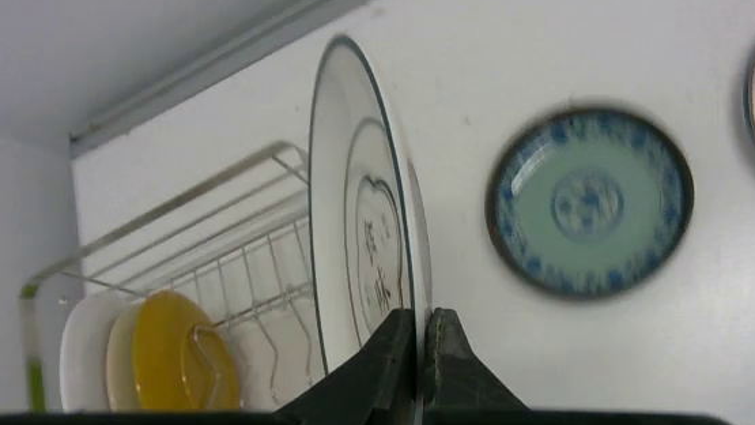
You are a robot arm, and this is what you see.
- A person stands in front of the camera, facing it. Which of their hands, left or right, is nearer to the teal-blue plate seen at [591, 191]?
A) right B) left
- B
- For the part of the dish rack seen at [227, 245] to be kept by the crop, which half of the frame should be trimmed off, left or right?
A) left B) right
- B
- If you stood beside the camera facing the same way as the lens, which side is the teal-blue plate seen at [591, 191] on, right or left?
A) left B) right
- B
